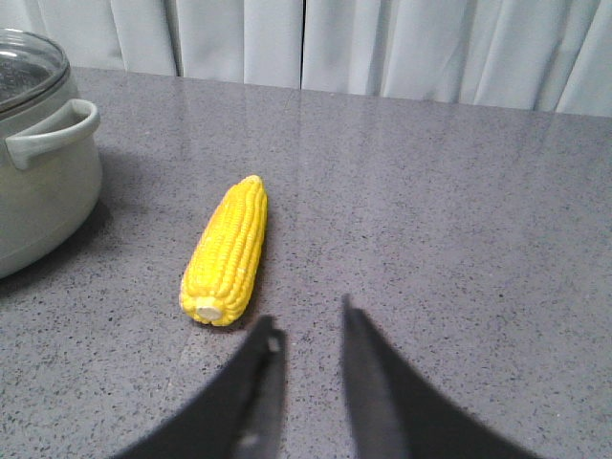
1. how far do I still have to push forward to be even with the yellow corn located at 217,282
19.0 cm
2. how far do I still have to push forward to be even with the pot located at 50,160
24.2 cm
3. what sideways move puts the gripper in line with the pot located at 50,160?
left 19.0 cm
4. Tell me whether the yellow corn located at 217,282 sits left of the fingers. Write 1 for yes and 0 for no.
1
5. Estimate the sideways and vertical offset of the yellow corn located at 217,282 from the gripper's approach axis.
left 6.3 cm / down 8.4 cm
